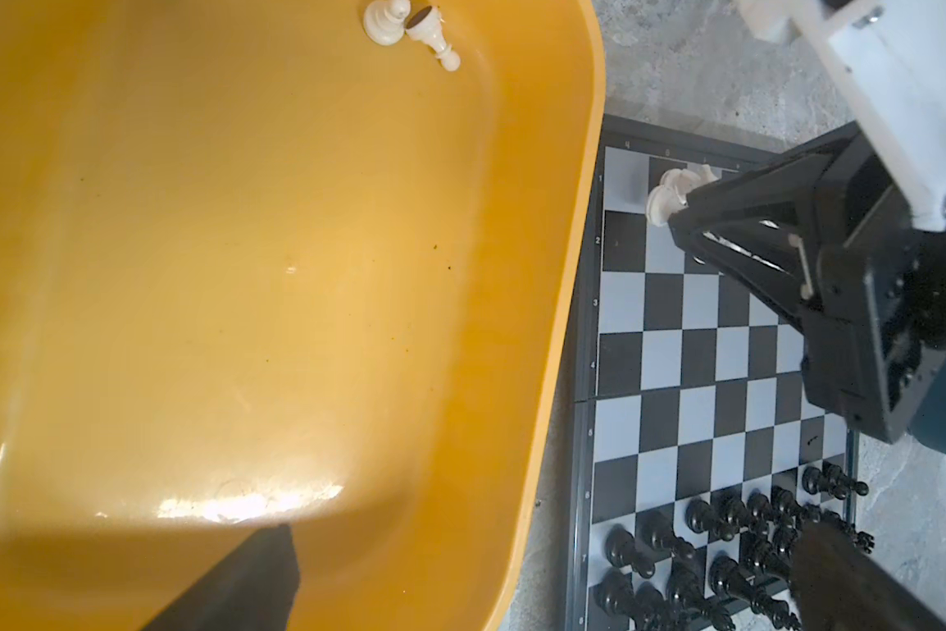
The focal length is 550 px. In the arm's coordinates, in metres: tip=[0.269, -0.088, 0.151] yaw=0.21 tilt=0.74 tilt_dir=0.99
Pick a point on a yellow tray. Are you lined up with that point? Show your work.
Yellow tray: pixel (208, 314)
Where the gripper would land if lowered straight down: (336, 391)
Error right in the image ≈ -0.042 m
Error up in the image ≈ 0.030 m
Image right, in the arm's axes = (cos(yaw), sin(yaw)) = (cos(0.21), sin(0.21)) = (0.978, 0.208)
Image up, in the arm's axes = (-sin(yaw), cos(yaw)) = (-0.208, 0.978)
Move = error right * image right + error up * image up = -0.042 * (0.978, 0.208) + 0.030 * (-0.208, 0.978) = (-0.047, 0.021) m
Goal = tip + move = (0.269, -0.088) + (-0.047, 0.021) = (0.222, -0.067) m
Distance to move = sqrt((-0.047)^2 + 0.021^2) = 0.051 m
Lined up (within 0.02 m)? 0.051 >= 0.02, so no
